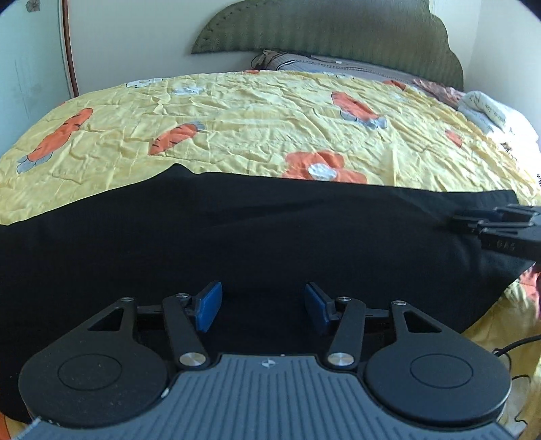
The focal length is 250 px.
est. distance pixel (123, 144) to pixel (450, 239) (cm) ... 42.8
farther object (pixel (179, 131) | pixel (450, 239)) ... pixel (179, 131)
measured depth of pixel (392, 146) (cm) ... 34.9
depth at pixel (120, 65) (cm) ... 102.5
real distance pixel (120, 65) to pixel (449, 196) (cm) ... 156.6
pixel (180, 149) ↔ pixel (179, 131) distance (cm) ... 5.5
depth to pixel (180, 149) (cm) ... 29.9
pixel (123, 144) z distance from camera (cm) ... 30.5
